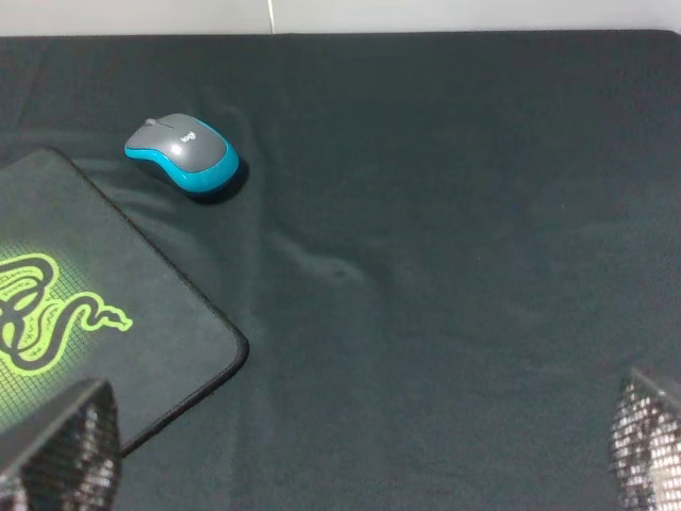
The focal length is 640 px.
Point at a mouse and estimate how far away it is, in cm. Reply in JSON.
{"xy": [183, 154], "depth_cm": 46.3}
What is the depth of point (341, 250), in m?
0.451
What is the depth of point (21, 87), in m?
0.588
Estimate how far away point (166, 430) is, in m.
0.370
